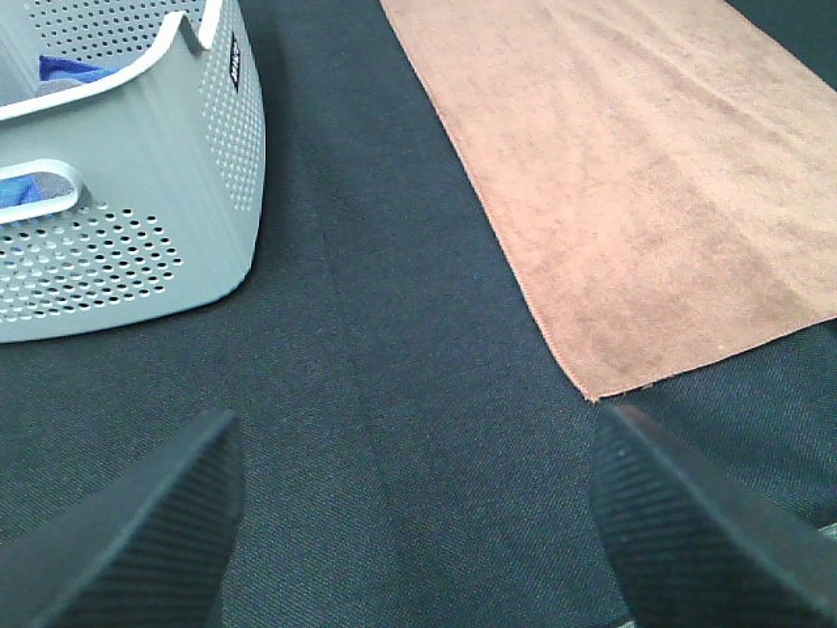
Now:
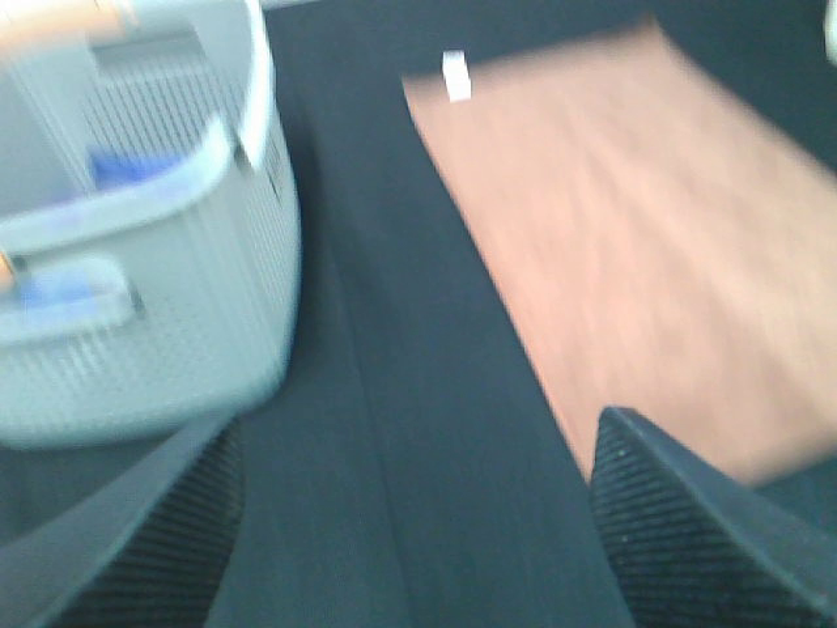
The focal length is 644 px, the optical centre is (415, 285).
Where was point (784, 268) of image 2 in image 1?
[770, 169]
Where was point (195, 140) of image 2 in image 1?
[151, 41]
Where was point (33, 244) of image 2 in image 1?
out of view
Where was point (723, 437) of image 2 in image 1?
[701, 339]
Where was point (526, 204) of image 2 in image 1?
[506, 106]
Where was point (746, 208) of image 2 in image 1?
[734, 107]
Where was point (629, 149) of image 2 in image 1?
[615, 46]
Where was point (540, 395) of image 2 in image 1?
[518, 302]
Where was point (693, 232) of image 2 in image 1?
[679, 133]
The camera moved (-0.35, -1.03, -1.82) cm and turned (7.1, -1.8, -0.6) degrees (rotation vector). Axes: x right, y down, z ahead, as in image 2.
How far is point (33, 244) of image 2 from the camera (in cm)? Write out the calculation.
Same point in image 1: out of view, so can't triangulate
Depth by eye ≈ 35.0 cm
